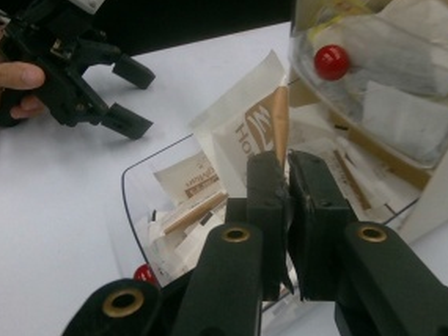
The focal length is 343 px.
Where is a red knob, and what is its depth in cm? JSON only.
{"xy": [330, 62], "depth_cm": 16.0}
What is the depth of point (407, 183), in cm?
20.8
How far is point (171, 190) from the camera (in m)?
0.237
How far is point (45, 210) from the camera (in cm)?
26.1
